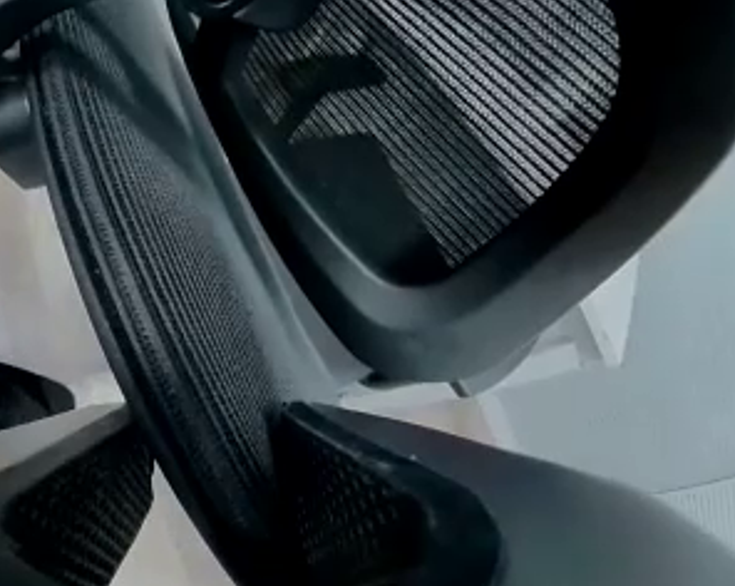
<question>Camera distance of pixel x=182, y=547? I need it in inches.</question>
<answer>Its depth is about 27.5 in.</answer>
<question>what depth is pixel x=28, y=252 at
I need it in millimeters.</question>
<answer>Pixel x=28, y=252 sits about 620 mm away.</answer>
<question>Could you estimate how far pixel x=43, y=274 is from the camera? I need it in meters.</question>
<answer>Around 0.639 m.</answer>
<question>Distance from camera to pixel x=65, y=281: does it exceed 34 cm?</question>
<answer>yes</answer>
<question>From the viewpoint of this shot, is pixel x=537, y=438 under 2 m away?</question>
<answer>yes</answer>
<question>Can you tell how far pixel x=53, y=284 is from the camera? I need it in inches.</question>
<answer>I'd estimate 25.6 in.</answer>
